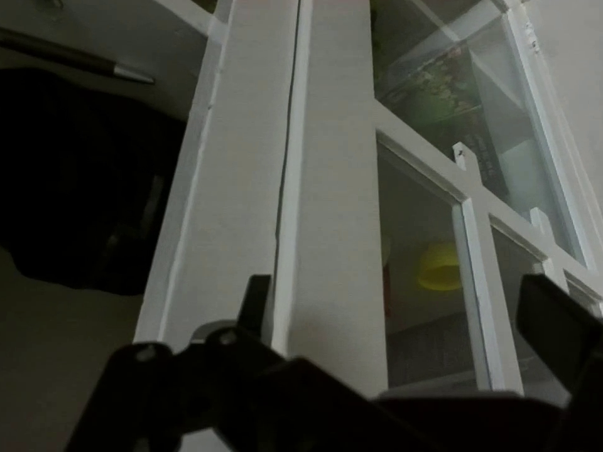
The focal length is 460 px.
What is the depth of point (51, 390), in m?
0.494
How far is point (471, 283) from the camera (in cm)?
31.2
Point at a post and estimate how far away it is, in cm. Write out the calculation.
Position in the image: (239, 157)
Endpoints: (179, 161), (280, 186)
Apparent size = sqrt((280 - 179)^2 + (186 - 161)^2) = 104 px
True size: about 4.8 cm
Distance from the camera = focal length * true size / apparent size = 460 * 4.8 / 104 = 21.2 cm
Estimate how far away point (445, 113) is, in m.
0.533
